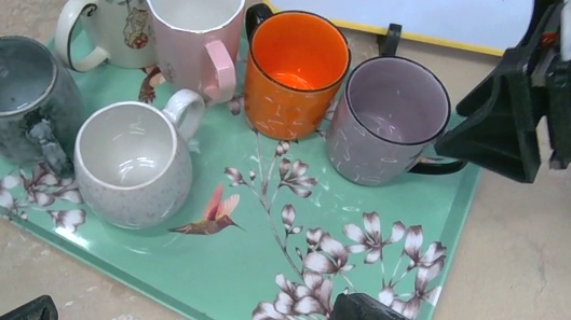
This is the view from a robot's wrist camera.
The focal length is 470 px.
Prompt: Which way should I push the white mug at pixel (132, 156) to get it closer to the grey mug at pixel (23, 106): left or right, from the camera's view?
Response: left

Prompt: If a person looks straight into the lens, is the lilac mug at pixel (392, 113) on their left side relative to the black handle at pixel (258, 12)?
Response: yes

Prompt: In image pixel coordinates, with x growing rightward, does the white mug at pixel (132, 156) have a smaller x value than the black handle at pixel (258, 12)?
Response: yes

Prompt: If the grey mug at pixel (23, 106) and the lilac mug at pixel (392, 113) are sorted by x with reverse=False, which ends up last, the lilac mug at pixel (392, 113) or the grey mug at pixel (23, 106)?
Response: the lilac mug

